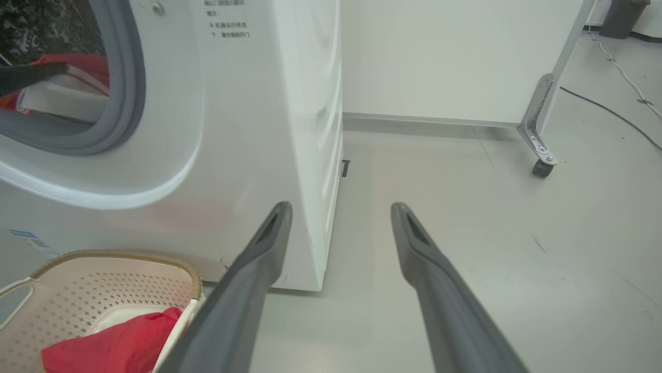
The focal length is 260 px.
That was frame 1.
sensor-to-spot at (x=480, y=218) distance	0.59 m
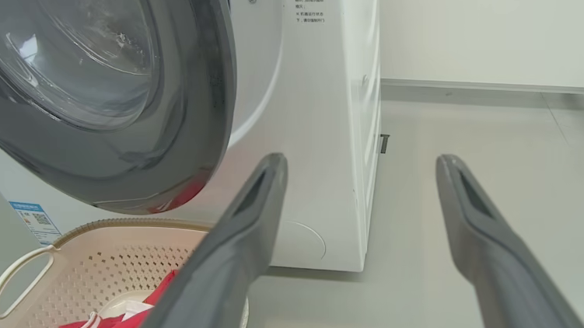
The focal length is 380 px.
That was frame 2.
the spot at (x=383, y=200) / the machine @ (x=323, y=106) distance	0.38 m
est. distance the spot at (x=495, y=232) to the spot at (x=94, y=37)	0.54 m
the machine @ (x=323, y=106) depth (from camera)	0.42 m
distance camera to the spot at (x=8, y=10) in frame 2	0.50 m
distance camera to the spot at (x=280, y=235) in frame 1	0.09 m
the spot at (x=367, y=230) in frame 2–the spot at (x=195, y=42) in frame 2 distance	0.41 m
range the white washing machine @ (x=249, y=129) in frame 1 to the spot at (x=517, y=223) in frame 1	0.61 m
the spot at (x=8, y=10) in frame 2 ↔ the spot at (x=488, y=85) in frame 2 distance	0.95 m
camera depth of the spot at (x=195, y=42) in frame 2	0.31 m
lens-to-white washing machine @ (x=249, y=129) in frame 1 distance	0.24 m
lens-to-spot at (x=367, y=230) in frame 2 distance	0.60 m
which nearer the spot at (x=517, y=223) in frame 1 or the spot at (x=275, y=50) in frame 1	The spot at (x=275, y=50) in frame 1
